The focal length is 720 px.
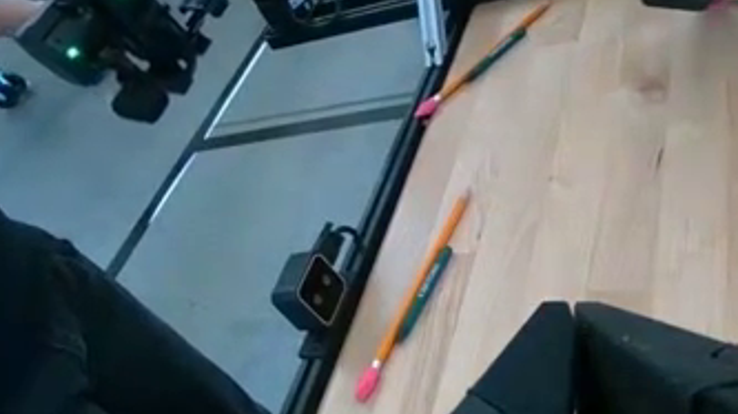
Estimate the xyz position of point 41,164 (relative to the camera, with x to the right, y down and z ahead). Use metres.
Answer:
(-1.410, -0.182, 3.471)

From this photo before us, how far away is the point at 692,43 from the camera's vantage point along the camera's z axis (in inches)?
23.52

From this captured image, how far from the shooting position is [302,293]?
542 mm

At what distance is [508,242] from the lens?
544 millimetres

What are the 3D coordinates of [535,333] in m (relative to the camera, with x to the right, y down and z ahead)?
(0.022, 0.017, 0.094)

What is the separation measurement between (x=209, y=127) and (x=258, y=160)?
47.4 cm

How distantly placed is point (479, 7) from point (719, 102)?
0.348 meters

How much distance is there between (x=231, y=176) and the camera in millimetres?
2594

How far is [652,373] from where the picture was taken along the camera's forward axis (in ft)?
0.232

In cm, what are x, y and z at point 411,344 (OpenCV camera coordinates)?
(3.2, 10.0, 52.3)

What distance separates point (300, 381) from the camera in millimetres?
545

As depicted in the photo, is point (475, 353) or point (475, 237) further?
point (475, 237)

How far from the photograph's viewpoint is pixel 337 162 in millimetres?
2355

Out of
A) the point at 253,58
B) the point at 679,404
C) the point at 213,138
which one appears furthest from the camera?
the point at 253,58

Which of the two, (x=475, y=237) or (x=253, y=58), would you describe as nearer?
(x=475, y=237)

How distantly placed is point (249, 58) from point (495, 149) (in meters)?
2.719

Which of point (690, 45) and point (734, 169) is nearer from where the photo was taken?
point (734, 169)

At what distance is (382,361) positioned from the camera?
52.0 cm

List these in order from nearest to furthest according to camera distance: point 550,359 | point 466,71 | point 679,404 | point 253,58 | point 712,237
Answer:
point 679,404, point 550,359, point 712,237, point 466,71, point 253,58

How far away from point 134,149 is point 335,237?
2712 millimetres

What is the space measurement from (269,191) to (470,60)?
172.3cm

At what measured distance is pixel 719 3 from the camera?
0.618 meters

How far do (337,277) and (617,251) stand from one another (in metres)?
0.217
